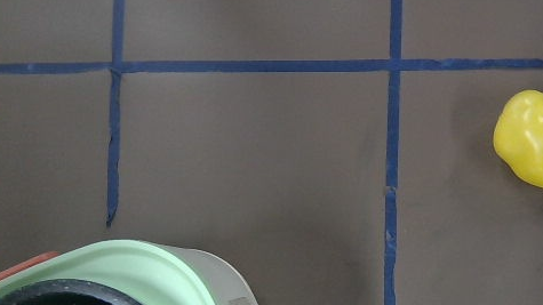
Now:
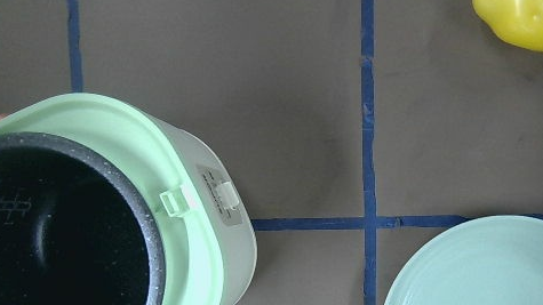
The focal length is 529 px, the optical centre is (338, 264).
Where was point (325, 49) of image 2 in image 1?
[351, 179]
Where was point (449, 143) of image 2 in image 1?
[469, 270]
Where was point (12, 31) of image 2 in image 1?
[55, 151]
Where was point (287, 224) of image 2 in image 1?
out of view
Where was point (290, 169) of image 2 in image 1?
[313, 290]
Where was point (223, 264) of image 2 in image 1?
out of view
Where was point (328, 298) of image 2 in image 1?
out of view
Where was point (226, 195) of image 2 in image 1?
out of view
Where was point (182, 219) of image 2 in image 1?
out of view
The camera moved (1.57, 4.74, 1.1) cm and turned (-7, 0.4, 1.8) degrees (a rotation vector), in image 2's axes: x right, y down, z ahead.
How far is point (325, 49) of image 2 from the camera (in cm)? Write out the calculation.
In image 1: (351, 179)
Lens distortion: small
With the camera's turn undone = (351, 179) rotated by (7, -0.4, -1.8) degrees = (344, 111)
Disparity in y = 111 - 49 = 62 px
Pixels from centre = 111 - 264 = -153 px
Depth = (focal length * move down - pixels from centre * move ahead) / disparity = (529 * 4.74 - (-153) * 1.1) / 62 = (2507.46 - (-168.3)) / 62 = 2675.76 / 62 = 43.2 cm
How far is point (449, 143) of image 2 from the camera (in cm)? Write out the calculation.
In image 1: (469, 270)
Lens distortion: small
With the camera's turn undone = (469, 270) rotated by (7, -0.4, -1.8) degrees = (465, 201)
Disparity in y = 201 - 143 = 58 px
Pixels from centre = 201 - 264 = -63 px
Depth = (focal length * move down - pixels from centre * move ahead) / disparity = (529 * 4.74 - (-63) * 1.1) / 58 = (2507.46 - (-69.3)) / 58 = 2576.76 / 58 = 44.4 cm
